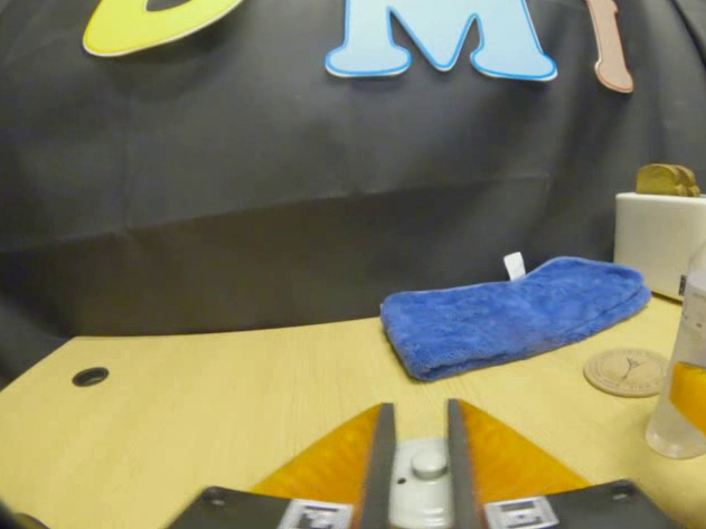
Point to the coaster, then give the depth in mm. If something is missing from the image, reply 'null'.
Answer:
(627, 371), 252 millimeters
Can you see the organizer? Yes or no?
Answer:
No.
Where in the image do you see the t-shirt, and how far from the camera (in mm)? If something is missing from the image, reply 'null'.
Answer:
null
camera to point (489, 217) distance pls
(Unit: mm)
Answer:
496
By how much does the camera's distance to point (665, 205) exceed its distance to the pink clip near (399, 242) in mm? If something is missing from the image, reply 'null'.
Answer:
null
